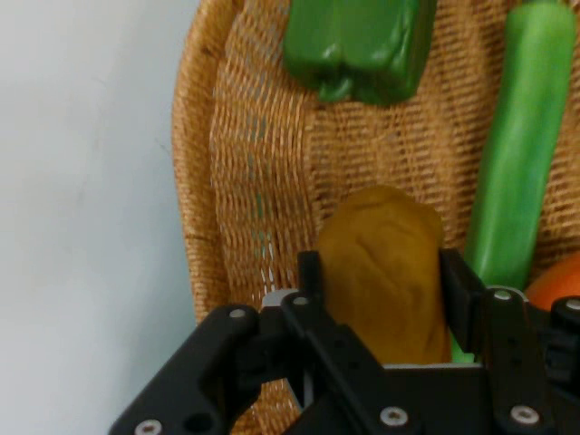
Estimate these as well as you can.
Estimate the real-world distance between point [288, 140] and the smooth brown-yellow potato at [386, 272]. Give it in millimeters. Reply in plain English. Roughly 155 mm in a straight line.
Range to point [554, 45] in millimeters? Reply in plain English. That's 247 mm.
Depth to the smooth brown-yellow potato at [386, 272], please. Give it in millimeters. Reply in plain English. 174 mm from the camera.
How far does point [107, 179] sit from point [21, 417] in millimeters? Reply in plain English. Around 184 mm, point to point.
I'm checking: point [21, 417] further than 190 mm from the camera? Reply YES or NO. YES
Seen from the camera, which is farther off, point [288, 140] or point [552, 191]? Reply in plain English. That's point [288, 140].
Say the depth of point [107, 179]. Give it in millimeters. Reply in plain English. Roughly 417 mm.
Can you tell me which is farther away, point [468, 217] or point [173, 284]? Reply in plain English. I think point [173, 284].
